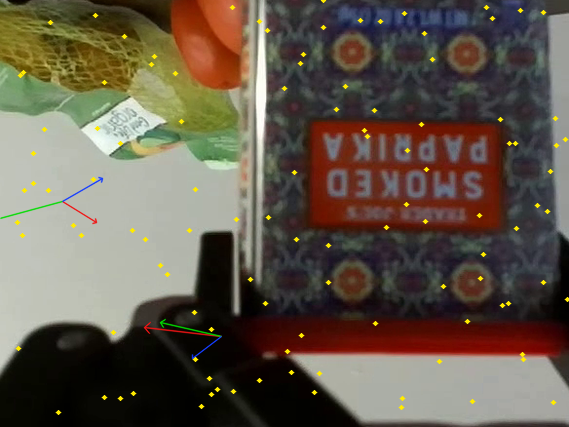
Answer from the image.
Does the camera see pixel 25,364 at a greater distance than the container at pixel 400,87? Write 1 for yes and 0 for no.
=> 0
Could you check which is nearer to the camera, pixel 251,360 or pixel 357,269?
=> pixel 251,360
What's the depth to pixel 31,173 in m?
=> Close to 0.831 meters.
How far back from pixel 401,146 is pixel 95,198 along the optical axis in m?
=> By about 0.658 meters.
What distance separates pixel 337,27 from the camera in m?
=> I'd say 0.140 meters.
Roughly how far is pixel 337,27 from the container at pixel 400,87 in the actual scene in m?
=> I'd say 0.017 meters.
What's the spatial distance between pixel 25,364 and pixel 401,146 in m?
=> About 0.078 meters apart.
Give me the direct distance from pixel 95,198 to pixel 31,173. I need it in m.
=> 0.097 meters or so.
